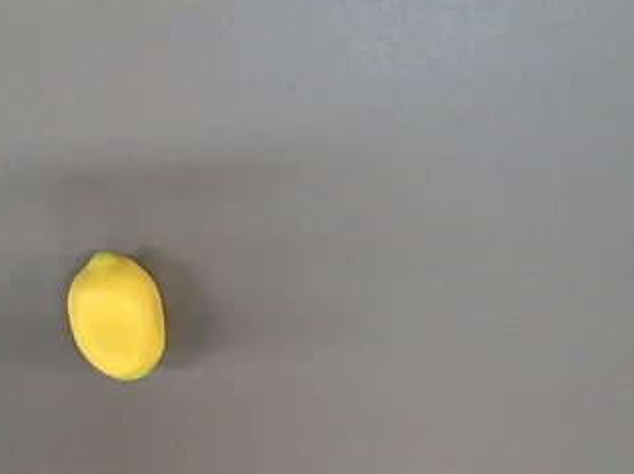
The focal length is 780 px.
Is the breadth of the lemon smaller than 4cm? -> Nope
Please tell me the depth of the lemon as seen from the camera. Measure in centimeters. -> About 50.9cm.
